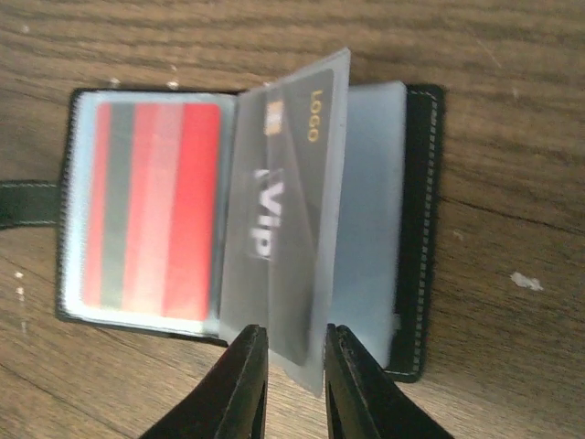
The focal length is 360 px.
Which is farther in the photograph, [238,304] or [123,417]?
[123,417]

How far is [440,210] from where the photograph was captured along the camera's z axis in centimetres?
12.5

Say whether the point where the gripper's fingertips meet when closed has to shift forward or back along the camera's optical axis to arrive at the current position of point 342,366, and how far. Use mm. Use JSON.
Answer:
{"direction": "back", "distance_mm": 22}

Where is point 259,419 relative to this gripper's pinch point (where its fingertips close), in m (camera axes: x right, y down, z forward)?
(-0.009, 0.012, -0.012)

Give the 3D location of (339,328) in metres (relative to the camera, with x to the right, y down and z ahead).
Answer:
(0.012, 0.027, 0.090)

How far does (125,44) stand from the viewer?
0.549 ft

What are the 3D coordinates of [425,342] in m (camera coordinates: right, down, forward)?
(0.048, 0.043, 0.125)

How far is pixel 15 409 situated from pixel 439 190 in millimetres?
228

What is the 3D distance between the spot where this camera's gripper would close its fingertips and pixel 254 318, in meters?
0.029

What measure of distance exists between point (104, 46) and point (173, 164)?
80 mm

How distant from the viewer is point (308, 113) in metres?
0.108

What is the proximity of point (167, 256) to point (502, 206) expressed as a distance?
4.90 inches

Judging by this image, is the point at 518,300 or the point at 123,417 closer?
the point at 518,300

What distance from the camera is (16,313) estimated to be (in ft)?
0.599

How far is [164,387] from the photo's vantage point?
15.6 centimetres

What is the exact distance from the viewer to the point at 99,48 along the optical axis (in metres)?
0.172

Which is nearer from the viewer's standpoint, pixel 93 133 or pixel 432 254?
pixel 432 254

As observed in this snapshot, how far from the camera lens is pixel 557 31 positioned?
116 millimetres

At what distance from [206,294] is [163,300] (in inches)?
0.75

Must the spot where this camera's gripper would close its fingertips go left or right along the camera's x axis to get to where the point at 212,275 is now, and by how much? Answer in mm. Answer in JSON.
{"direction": "left", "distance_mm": 32}

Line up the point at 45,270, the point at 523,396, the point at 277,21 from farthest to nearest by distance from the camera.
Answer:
1. the point at 45,270
2. the point at 277,21
3. the point at 523,396

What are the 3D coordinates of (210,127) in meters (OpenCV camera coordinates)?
(-0.031, -0.036, 0.140)

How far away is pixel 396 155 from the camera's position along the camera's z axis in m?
0.120

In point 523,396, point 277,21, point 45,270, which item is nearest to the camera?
point 523,396

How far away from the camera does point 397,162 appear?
12.0cm

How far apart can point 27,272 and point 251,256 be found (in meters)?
0.135

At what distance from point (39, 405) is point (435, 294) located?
0.195 metres
